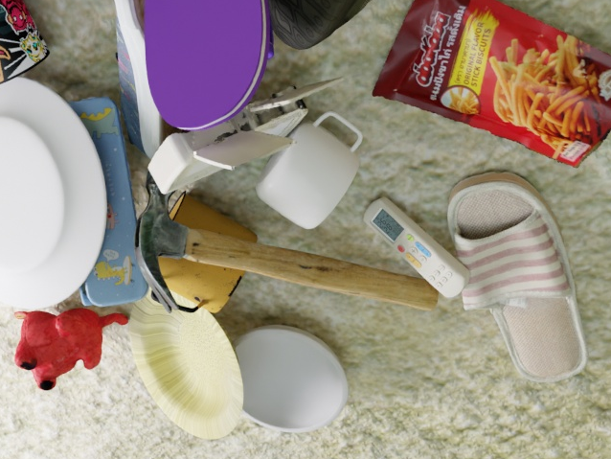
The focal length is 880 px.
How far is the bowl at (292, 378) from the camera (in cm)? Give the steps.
Edges: (241, 378), (346, 378)
Physical size parallel to the image plane ~ 12.2 cm
Apparent size = 346 - 241 = 105 px
Depth = focal length * physical size / apparent size = 880 * 12.2 / 105 = 102.2 cm
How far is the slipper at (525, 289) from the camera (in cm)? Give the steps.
Edges: (496, 171), (537, 382)
Physical size parallel to the image plane ~ 22.1 cm
Apparent size = sqrt((537 - 496)**2 + (382 - 171)**2) = 215 px
Depth = focal length * physical size / apparent size = 880 * 22.1 / 215 = 90.5 cm
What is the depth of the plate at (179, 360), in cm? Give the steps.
Edges: (148, 296), (219, 438)
Physical size parallel to the image plane ~ 18.2 cm
Apparent size = sqrt((219 - 148)**2 + (438 - 296)**2) = 159 px
Depth = focal length * physical size / apparent size = 880 * 18.2 / 159 = 100.7 cm
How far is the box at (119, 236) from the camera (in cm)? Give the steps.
Edges: (102, 96), (114, 305)
Physical size parallel to the image plane ~ 21.5 cm
Apparent size = sqrt((114 - 102)**2 + (305 - 96)**2) = 209 px
Depth = focal length * physical size / apparent size = 880 * 21.5 / 209 = 90.5 cm
